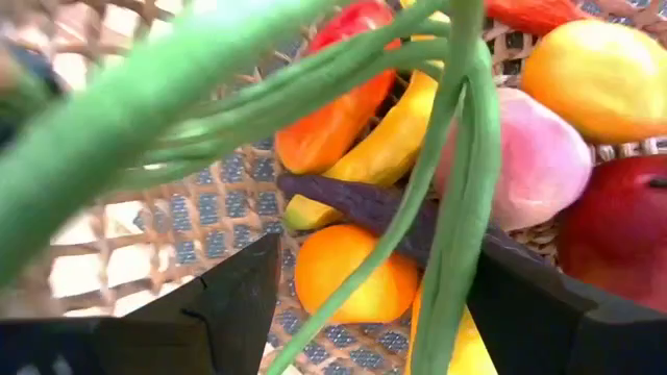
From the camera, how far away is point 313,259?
0.203 metres

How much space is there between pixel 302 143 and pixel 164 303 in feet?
0.474

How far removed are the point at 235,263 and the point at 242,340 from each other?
0.68 inches

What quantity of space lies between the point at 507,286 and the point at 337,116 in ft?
0.437

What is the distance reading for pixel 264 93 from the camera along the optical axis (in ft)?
0.453

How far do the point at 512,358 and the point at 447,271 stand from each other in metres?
0.025

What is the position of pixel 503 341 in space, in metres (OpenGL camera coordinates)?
(0.039, -0.036, -0.079)

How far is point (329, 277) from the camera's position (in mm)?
195

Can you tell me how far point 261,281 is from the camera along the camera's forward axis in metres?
0.083

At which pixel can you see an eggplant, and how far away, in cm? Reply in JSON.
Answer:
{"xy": [354, 200], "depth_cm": 18.8}

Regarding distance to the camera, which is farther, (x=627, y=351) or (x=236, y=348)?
(x=236, y=348)

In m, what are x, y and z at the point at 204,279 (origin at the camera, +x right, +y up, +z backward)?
(-0.028, -0.019, -0.070)

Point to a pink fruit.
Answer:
[526,156]

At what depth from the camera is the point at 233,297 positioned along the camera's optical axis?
0.223 ft

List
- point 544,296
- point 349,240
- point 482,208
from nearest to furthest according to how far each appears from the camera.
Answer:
point 544,296 < point 482,208 < point 349,240

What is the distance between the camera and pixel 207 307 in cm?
6.1

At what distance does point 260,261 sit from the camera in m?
0.082

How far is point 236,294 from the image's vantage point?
0.069 metres

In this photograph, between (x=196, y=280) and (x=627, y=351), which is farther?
(x=196, y=280)
